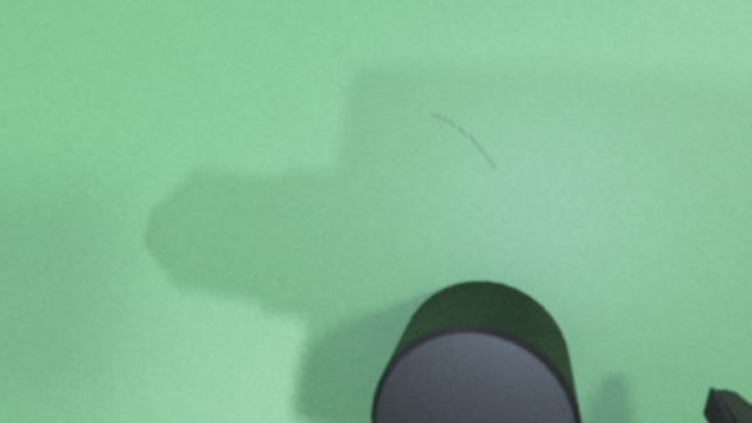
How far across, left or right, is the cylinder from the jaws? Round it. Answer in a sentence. The left/right displacement of the cylinder relative to the tool tip is 2 cm right.
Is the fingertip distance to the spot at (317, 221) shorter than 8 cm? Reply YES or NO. YES.
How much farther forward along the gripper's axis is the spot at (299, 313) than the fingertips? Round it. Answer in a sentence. Moving straight along its axis, the tool tip reaches the level of the spot at (299, 313) after 3 cm.
